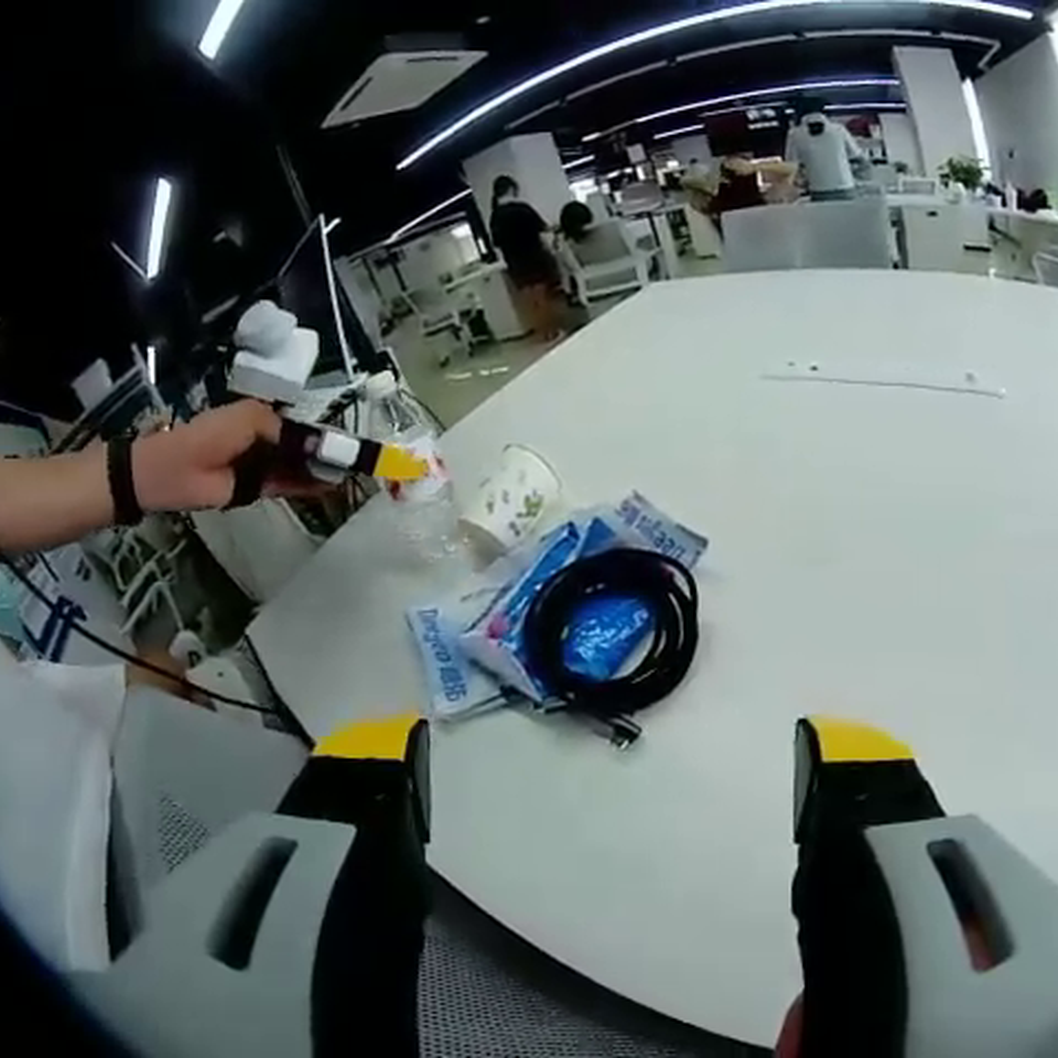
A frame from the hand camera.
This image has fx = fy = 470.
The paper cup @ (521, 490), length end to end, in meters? Estimated 0.091 m.
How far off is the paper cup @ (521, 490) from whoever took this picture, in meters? The camera is 0.381 m from the paper cup @ (521, 490).
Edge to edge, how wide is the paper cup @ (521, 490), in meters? 0.059 m, roughly.
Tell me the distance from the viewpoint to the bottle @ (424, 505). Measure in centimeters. The depth is 37.8 cm.
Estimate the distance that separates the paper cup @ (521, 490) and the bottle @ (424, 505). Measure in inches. Roughly 3.4 in.
